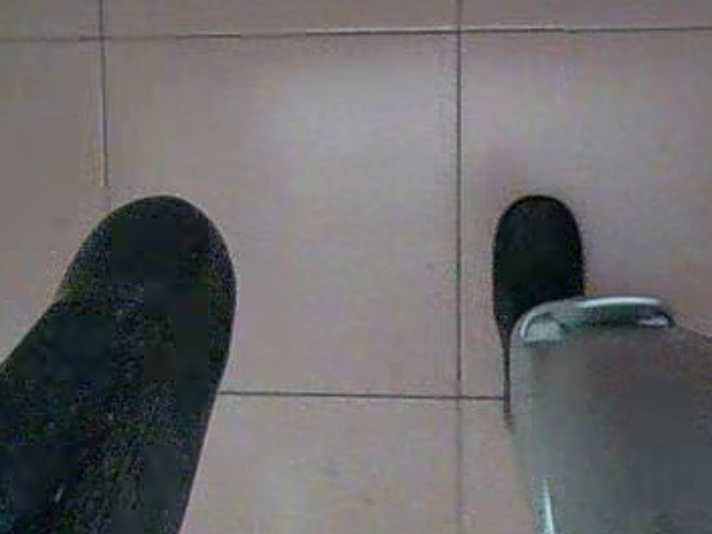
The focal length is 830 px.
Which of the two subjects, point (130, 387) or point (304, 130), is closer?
point (130, 387)

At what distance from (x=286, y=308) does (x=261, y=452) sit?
0.400ft

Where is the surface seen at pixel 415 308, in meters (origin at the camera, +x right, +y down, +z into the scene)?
(0.049, 0.033, 0.651)

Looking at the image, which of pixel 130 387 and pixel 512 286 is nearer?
pixel 130 387

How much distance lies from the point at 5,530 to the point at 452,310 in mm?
596

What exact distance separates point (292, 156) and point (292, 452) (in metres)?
0.241

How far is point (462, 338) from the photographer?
2.123 feet

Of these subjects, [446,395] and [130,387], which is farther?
[446,395]

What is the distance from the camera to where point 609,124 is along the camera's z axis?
603 millimetres

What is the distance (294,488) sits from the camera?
2.261ft

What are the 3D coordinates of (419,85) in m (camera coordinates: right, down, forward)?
(0.051, -0.141, 0.627)

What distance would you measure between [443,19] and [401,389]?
29.4cm

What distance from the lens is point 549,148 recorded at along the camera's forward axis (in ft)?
2.018

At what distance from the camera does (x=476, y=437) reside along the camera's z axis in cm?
65.6

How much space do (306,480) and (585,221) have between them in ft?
1.015

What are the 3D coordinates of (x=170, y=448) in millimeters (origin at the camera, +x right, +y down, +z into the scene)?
(-17, 17, 81)

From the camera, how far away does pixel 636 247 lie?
2.010 ft

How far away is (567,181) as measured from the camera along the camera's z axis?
2.021ft

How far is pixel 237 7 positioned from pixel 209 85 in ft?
0.217

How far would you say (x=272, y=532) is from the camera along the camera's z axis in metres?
0.698

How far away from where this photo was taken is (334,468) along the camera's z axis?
0.680 m
